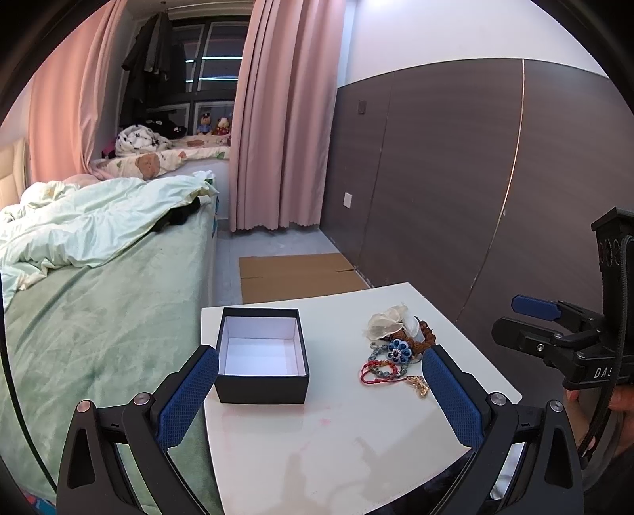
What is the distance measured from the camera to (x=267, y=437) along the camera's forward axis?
0.223 metres

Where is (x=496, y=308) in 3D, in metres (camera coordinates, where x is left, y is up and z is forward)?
(-0.565, -0.105, 0.620)

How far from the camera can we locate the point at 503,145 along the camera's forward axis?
1.678ft

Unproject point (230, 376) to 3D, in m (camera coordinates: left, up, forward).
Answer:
(0.090, -0.103, 0.222)

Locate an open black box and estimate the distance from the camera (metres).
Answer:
(261, 357), 0.320 metres

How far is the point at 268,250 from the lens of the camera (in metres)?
1.583

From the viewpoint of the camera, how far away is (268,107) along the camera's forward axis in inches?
51.58

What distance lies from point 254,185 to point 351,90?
3.108ft

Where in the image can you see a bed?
(86, 317)

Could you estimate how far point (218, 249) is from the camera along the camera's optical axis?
1528mm

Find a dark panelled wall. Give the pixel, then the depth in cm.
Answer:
(455, 178), 73.2 cm

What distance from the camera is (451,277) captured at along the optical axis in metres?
0.806

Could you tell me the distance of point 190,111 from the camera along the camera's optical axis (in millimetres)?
1854

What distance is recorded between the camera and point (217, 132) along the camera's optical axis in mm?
2021

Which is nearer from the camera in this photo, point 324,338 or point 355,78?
point 324,338

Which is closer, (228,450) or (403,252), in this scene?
(228,450)

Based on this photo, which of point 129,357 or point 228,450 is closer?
point 228,450

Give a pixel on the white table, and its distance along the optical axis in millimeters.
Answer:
(348, 435), 235 millimeters

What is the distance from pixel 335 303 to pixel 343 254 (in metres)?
1.198

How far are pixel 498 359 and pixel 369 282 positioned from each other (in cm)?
84.5

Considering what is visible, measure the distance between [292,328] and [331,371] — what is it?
8.3 centimetres
